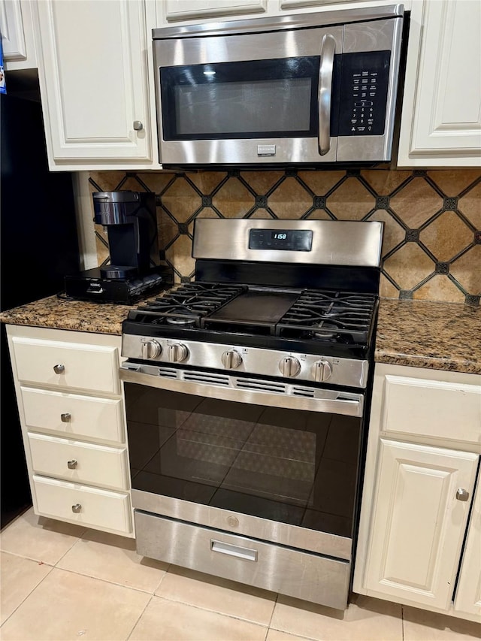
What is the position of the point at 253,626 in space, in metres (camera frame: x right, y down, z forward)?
(0.04, 0.97, 1.42)

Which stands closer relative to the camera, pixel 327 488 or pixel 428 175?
pixel 327 488

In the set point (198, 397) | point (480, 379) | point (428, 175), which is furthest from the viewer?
point (428, 175)

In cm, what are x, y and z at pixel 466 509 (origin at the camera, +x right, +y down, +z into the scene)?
(62, 52, 123)

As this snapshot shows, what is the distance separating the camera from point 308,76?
133 cm

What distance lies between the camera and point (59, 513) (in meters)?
1.74

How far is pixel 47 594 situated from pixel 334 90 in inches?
74.0

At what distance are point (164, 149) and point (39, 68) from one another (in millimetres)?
562

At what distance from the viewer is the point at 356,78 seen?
128 cm

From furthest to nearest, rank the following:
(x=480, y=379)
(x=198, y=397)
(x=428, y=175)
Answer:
(x=428, y=175)
(x=198, y=397)
(x=480, y=379)

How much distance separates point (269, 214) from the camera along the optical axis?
5.89 feet

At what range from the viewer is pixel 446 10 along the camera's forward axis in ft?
4.00

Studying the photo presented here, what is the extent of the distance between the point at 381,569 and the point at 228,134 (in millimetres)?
1442

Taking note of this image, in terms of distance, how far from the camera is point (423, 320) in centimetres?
145

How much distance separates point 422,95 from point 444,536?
4.13 feet

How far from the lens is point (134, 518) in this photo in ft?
5.22

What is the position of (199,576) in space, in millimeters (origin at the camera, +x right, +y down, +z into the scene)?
(-147, 918, 1605)

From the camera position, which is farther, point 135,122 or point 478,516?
point 135,122

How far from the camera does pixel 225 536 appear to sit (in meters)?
1.45

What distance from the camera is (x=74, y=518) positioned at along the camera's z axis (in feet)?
5.63

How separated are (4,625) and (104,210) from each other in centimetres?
141

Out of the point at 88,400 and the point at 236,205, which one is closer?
the point at 88,400

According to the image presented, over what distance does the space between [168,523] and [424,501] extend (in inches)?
32.5
